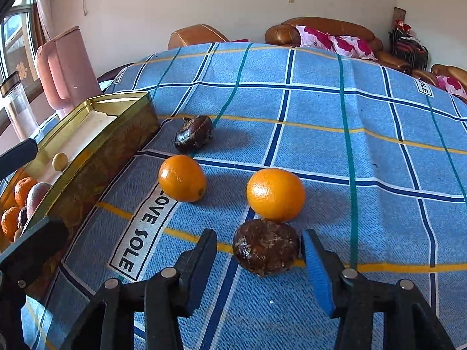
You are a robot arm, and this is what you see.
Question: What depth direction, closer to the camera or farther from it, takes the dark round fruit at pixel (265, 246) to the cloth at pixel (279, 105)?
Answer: farther

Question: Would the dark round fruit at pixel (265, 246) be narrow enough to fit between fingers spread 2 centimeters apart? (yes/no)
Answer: no

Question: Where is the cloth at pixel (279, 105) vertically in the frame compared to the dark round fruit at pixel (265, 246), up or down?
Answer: up

